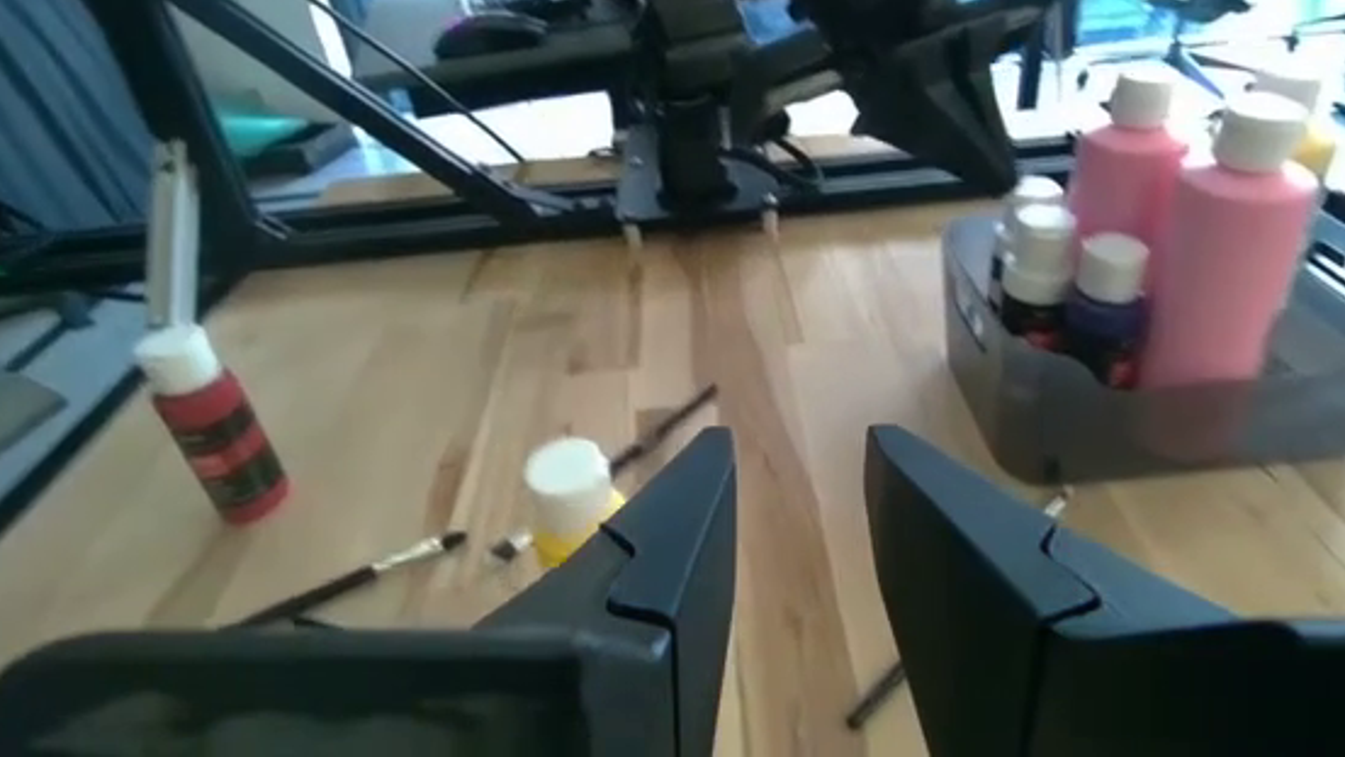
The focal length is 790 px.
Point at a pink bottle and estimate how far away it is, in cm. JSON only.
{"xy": [1244, 205], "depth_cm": 29.9}
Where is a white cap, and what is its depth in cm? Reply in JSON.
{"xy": [173, 354], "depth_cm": 33.9}
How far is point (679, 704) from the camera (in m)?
0.059
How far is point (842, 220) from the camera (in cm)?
61.8
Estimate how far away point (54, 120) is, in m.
2.337
